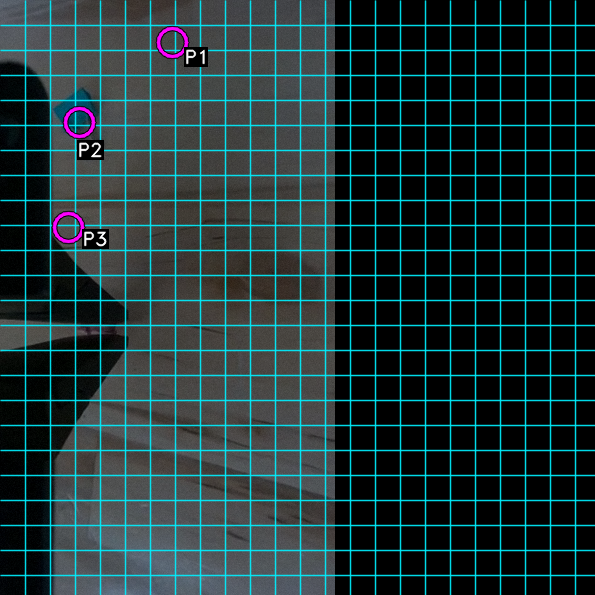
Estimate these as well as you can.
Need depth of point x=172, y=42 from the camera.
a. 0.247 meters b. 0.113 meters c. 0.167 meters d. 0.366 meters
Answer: b. 0.113 meters
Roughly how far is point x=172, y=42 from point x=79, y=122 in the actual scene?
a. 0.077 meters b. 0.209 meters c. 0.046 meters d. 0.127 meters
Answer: c. 0.046 meters
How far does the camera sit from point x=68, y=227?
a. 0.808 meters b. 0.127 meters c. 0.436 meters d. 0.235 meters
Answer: b. 0.127 meters
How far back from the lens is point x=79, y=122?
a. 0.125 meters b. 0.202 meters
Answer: a. 0.125 meters
